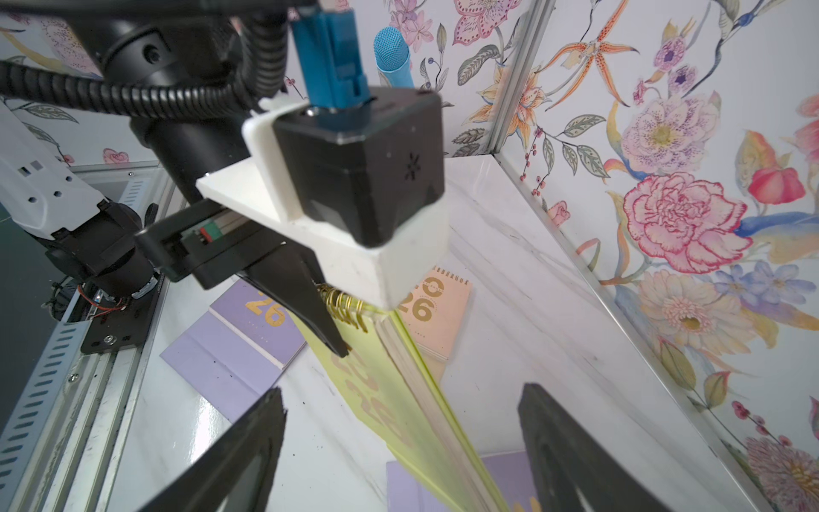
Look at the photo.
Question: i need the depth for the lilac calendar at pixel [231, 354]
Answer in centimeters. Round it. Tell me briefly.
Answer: 39 cm.

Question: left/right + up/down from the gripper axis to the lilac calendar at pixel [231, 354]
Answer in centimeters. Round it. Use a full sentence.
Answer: It's 23 cm to the left and 21 cm down in the gripper's frame.

